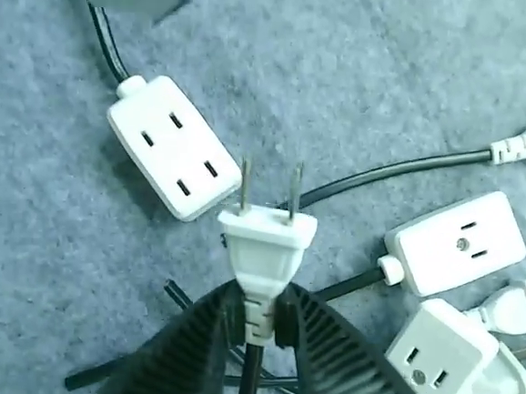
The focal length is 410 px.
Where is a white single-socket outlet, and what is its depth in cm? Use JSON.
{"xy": [453, 241], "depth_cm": 16.4}
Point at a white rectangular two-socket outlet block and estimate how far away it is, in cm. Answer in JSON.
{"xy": [171, 146], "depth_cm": 15.3}
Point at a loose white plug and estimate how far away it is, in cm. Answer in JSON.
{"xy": [516, 309], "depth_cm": 17.6}
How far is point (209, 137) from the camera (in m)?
0.156
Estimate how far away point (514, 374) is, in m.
0.169
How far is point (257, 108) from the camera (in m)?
0.176
